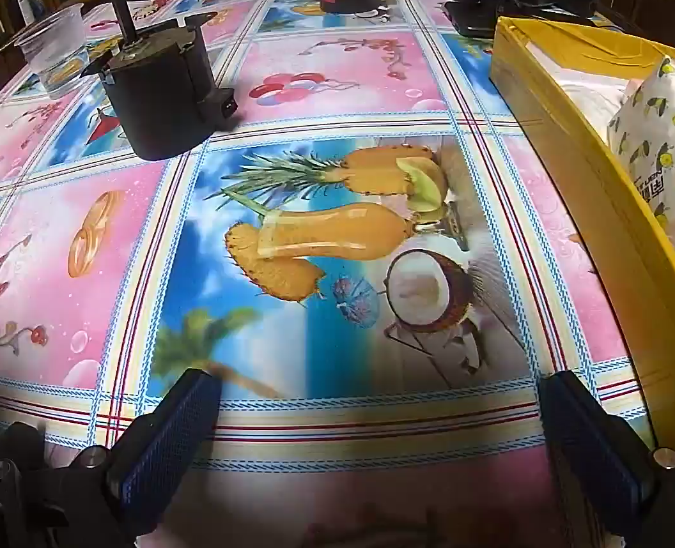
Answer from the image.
The hard black cylinder at pixel (162, 99) and the counter at pixel (321, 106): which is further from the camera? -> The counter
Give the depth of the surface at (94, 114) relative to the camera. -> 24.5 cm
Okay, the yellow box at pixel (597, 176) versus the surface at (583, 3): which one's closer to the camera? -> The yellow box at pixel (597, 176)
So is the surface at (579, 239) further from the camera than 8 cm, would you say? Write 1 for yes and 0 for no. -> 1
Need to know if the surface at (387, 32) is further from the camera than the surface at (660, 395). Write 1 for yes and 0 for no. -> 1
What distance separates the surface at (302, 378) from the camera? -> 12.1 cm
